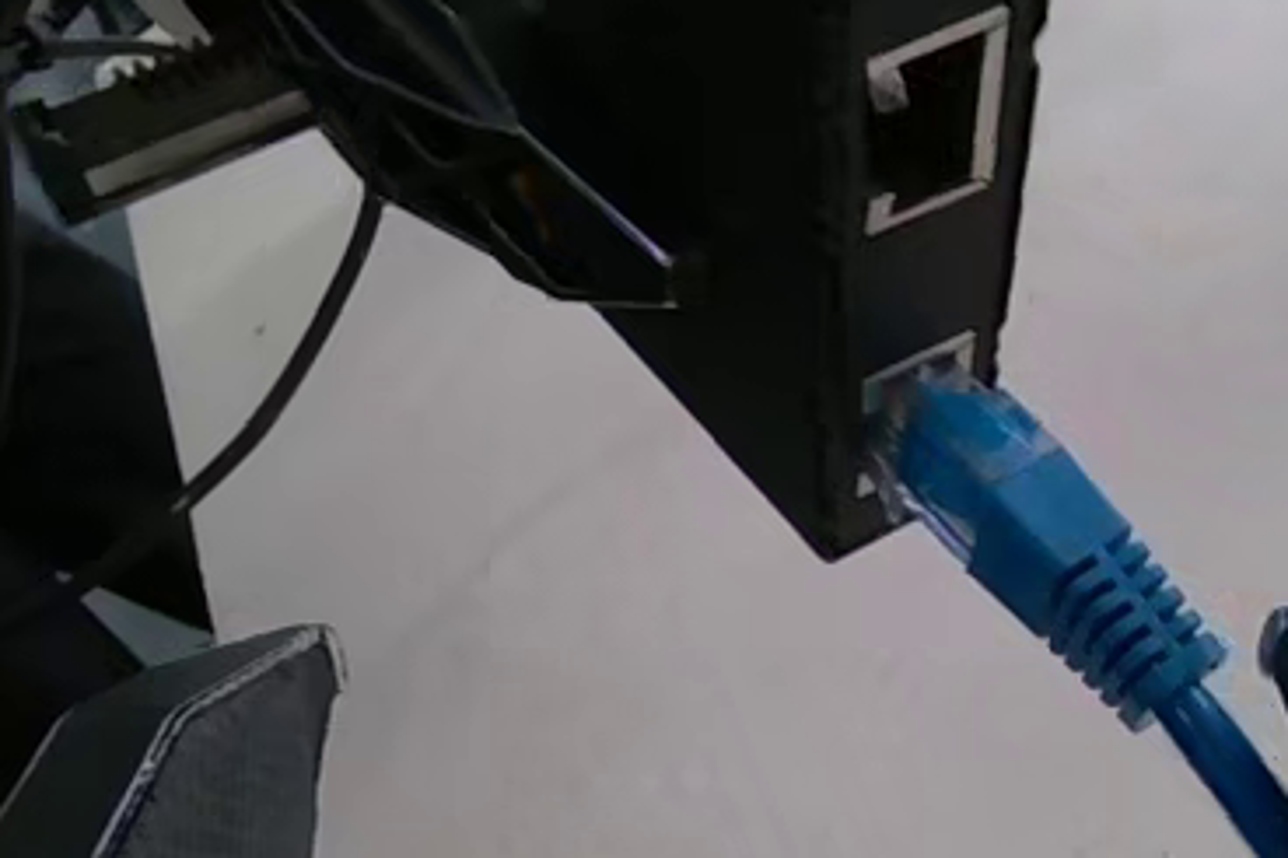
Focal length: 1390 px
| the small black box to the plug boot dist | 4 centimeters |
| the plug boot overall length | 3 centimeters |
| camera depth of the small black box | 10 centimeters |
